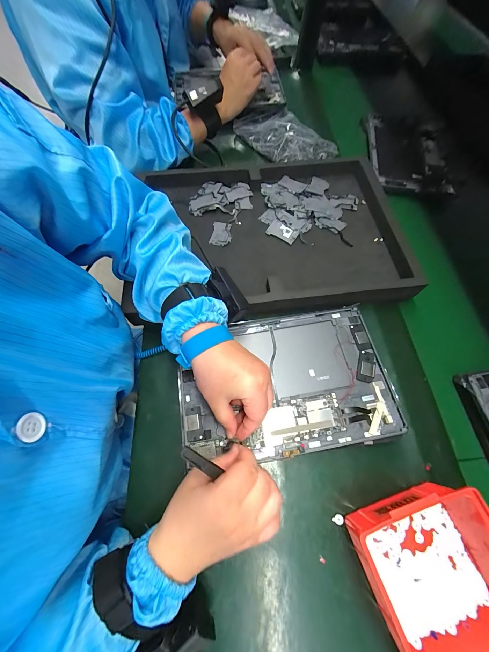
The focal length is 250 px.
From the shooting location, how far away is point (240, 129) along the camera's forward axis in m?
0.550

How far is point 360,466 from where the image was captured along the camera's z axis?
0.990 feet

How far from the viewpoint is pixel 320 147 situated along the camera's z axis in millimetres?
511

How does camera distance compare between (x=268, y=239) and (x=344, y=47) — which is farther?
(x=344, y=47)

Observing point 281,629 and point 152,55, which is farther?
point 152,55

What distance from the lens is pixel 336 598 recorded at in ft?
0.833

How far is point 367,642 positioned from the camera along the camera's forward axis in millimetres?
241

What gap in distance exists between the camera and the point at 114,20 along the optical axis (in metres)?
0.352

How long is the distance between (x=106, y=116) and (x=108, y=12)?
0.118m

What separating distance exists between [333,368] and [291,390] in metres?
0.063

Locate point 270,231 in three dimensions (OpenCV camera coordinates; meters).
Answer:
(0.043, -0.159, 0.421)

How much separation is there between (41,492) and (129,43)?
0.613m

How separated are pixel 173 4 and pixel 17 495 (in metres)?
0.837

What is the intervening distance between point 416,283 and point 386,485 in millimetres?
261

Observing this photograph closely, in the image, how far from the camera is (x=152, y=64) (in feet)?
1.478

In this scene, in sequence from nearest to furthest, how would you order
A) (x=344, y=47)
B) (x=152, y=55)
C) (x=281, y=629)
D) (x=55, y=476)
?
(x=55, y=476)
(x=281, y=629)
(x=152, y=55)
(x=344, y=47)

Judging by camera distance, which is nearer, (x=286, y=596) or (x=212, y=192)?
(x=286, y=596)

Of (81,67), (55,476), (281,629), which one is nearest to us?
(55,476)

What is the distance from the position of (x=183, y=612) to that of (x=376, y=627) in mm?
190

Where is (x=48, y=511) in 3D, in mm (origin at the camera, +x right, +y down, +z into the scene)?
(-144, 136, 184)

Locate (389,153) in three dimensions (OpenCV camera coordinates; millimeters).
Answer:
(320, -381, 554)

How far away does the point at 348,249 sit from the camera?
0.405 meters

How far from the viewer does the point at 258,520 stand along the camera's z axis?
0.713 feet
